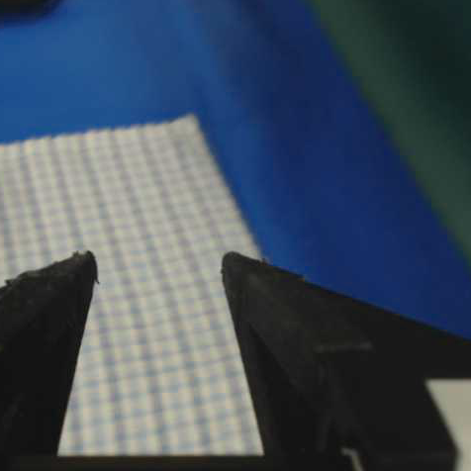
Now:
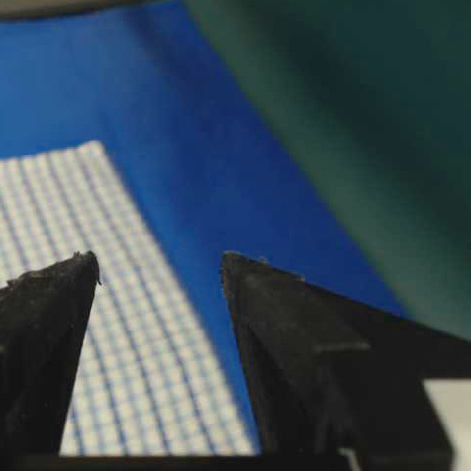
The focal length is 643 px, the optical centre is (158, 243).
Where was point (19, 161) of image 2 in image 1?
[111, 132]
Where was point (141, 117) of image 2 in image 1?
[238, 91]
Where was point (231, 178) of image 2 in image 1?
[330, 167]
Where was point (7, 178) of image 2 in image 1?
[99, 150]
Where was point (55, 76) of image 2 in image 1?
[151, 40]
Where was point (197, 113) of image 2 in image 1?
[298, 91]
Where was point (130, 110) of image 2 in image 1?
[227, 83]
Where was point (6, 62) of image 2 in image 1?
[101, 22]
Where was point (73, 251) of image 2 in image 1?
[163, 235]
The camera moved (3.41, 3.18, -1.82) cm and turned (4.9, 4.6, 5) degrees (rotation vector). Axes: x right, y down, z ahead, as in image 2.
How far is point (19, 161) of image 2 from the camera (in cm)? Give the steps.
Match in image 1: (111, 132)
Lens distortion: small
With the camera's turn undone = (111, 132) rotated by (-4.9, -4.6, -5) degrees = (52, 194)
Shift in x = 52 − 19 = 33 px
Pixels from centre = 52 − 158 = -106 px
Depth = (focal length × move right − pixels from centre × move ahead) ÷ shift = (643 × 3.41 − (-106) × (-1.82)) ÷ 33 = (2192.63 − 192.92) ÷ 33 = 1999.71 ÷ 33 = 60.6 cm
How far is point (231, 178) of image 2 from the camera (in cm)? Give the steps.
Match in image 1: (330, 167)
Lens distortion: small
With the camera's turn undone = (330, 167) rotated by (-4.9, -4.6, -5) degrees = (270, 211)
Shift in x = 270 − 231 = 39 px
Pixels from centre = 270 − 158 = 112 px
Depth = (focal length × move right − pixels from centre × move ahead) ÷ shift = (643 × 3.41 − 112 × (-1.82)) ÷ 39 = (2192.63 − (-203.84)) ÷ 39 = 2396.47 ÷ 39 = 61.4 cm
